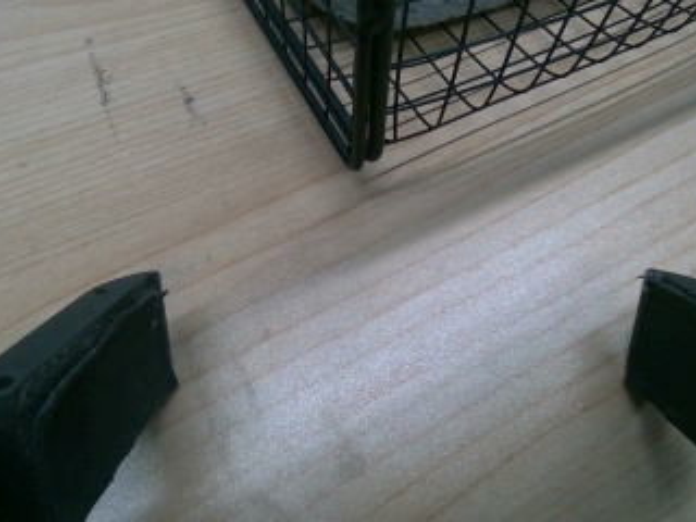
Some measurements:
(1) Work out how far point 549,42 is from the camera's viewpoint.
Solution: Roughly 5.6 inches.
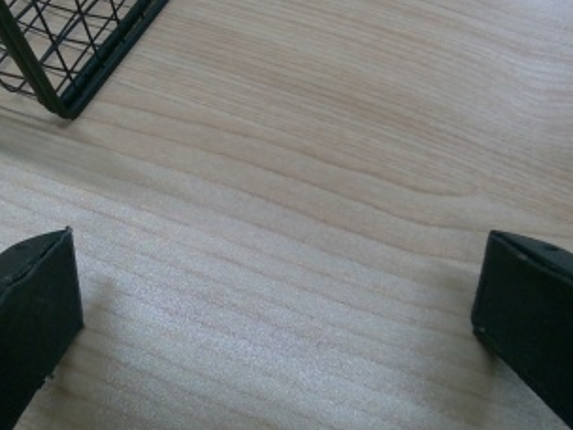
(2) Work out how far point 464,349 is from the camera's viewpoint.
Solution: Roughly 3.8 inches.
